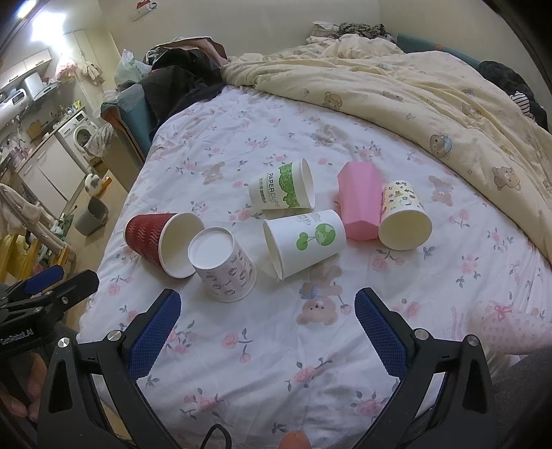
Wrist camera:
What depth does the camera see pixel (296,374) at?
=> 17.2 cm
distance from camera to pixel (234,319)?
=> 23.1 cm
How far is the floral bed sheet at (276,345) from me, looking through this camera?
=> 20.1 cm
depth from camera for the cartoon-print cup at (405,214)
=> 20.1 cm
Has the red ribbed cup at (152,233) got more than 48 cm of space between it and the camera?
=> No
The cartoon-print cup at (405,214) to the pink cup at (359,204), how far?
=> 6.0 cm
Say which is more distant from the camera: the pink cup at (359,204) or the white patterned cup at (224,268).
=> The pink cup
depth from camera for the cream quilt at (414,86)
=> 39.8 cm
